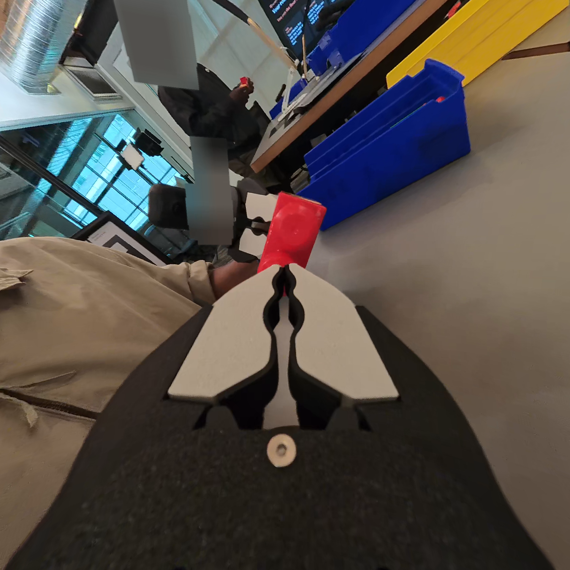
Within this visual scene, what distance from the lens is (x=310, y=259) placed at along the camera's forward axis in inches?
18.48

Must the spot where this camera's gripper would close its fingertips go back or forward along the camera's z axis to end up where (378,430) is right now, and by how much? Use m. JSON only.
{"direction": "back", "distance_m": 0.087}

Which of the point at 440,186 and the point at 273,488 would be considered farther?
the point at 440,186

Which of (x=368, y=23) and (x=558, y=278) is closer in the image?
(x=558, y=278)

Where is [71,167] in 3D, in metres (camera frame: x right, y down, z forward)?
(-3.519, -1.934, 3.940)

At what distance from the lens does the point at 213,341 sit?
79 millimetres

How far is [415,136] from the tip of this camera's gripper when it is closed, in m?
0.347

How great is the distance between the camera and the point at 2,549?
0.623 ft

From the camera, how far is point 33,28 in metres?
2.306

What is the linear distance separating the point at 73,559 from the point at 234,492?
0.97 inches

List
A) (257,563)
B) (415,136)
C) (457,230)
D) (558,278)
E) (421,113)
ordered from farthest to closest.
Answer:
(415,136), (421,113), (457,230), (558,278), (257,563)

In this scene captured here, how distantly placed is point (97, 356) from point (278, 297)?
0.310m

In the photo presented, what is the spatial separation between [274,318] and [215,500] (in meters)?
0.065

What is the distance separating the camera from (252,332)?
8.3 centimetres

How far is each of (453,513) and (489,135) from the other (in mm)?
494

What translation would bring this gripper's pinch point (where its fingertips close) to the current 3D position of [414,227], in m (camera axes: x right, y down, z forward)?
(0.185, -0.072, 0.195)

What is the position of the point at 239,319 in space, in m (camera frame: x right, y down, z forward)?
(-0.017, 0.013, 0.089)

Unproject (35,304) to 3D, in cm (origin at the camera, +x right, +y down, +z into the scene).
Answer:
(-31.9, 2.4, 30.6)

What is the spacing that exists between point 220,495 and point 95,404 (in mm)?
340

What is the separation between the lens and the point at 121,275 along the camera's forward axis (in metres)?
0.403

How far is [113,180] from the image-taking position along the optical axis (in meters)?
4.254

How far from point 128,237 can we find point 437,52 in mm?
924

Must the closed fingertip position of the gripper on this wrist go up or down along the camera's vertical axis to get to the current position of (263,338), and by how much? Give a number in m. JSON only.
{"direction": "down", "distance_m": 0.027}

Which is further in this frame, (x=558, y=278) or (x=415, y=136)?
(x=415, y=136)

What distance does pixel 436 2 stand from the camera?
0.534m

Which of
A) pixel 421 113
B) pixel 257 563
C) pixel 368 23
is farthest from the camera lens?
pixel 368 23

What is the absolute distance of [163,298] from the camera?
424mm
